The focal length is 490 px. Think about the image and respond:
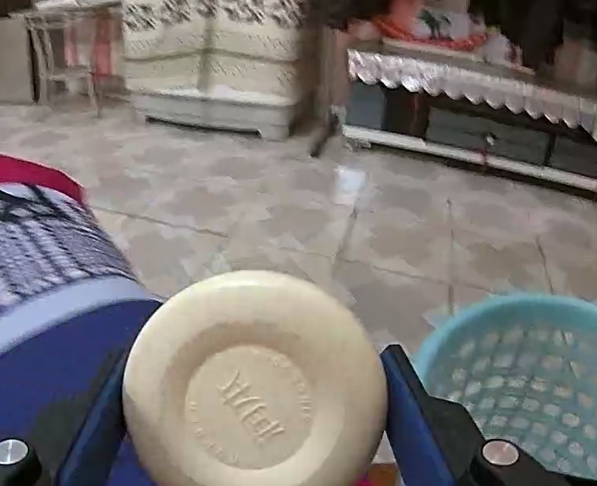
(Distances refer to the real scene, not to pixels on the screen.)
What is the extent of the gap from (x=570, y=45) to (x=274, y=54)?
4.259ft

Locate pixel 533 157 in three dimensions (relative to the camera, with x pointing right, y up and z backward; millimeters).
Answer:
(945, 334, -1788)

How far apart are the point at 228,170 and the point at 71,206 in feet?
4.246

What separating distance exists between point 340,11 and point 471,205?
0.802 metres

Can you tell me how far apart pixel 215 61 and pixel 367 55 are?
593 millimetres

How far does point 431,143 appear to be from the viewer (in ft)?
6.132

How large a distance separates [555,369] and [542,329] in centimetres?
4.5

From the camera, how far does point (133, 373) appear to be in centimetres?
9.9

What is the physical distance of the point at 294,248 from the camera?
129.6cm

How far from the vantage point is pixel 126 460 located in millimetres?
197

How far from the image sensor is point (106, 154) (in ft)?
5.749

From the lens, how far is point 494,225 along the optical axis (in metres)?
1.521

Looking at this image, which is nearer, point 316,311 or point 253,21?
point 316,311

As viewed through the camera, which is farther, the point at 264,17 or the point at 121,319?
the point at 264,17

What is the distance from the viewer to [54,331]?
0.249 metres

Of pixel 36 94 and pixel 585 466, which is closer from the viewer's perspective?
pixel 585 466

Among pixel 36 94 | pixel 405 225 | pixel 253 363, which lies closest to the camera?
pixel 253 363

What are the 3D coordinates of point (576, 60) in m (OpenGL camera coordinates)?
(1.245, 0.785, -1.814)

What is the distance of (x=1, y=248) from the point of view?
11.90 inches

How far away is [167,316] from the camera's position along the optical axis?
103 millimetres

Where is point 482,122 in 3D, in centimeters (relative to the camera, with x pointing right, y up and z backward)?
(72.3, 46.2, -178.3)

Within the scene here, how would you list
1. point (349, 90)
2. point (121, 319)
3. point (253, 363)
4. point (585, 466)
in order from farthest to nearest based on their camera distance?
point (349, 90)
point (585, 466)
point (121, 319)
point (253, 363)

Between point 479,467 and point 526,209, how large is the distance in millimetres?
1782
